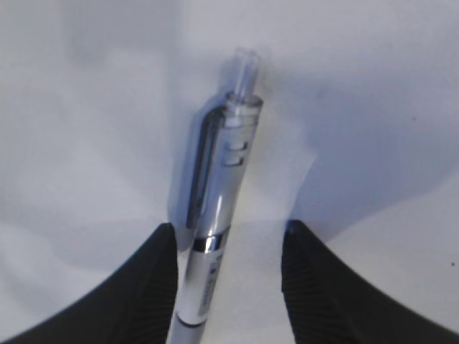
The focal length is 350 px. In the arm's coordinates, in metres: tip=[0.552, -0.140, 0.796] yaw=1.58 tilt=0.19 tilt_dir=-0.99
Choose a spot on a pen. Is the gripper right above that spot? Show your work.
Pen: at (228, 128)
Going straight down, the gripper lands at: (227, 232)
Error right in the image ≈ -0.001 m
Error up in the image ≈ 0.041 m
Image right, in the arm's axes = (cos(yaw), sin(yaw)) = (cos(1.58), sin(1.58)) = (-0.009, 1.000)
Image up, in the arm's axes = (-sin(yaw), cos(yaw)) = (-1.000, -0.009)
Move = error right × image right + error up × image up = -0.001 × (-0.009, 1.000) + 0.041 × (-1.000, -0.009) = (-0.041, -0.001) m
Goal = tip + move = (0.552, -0.140) + (-0.041, -0.001) = (0.511, -0.141) m
Distance to move = √((-0.041)² + (-0.001)²) = 0.041 m
Lined up (within 0.02 m)? 0.041 ≥ 0.02, so no
